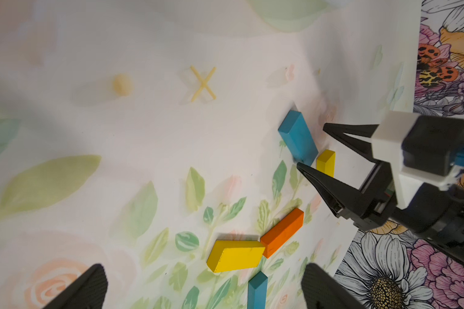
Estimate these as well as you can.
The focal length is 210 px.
Q1. width of the yellow block at (234, 255)? Report lengths in centimetres.
A1. 3.5 cm

Q2. What's the range from the camera to the orange block at (277, 236)? Report lengths in centimetres.
A2. 28.8 cm

Q3. What's the camera depth reading for the yellow block at (234, 255)? Report lengths in centimetres.
A3. 23.8 cm

Q4. The orange block at (277, 236) from the yellow block at (234, 255), distance? Report lengths in centimetres.
A4. 8.3 cm

